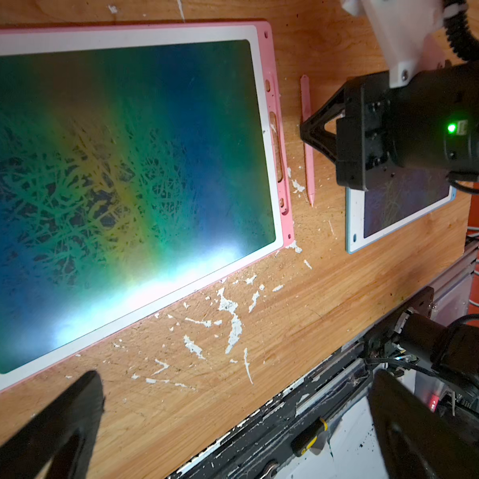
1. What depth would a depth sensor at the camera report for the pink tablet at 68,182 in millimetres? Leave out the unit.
173
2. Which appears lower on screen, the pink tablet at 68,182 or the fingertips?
the fingertips
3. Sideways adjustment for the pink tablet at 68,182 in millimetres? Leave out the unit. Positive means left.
+107
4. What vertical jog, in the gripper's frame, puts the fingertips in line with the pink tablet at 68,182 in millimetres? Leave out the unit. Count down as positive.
-38
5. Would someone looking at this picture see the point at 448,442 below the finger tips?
yes
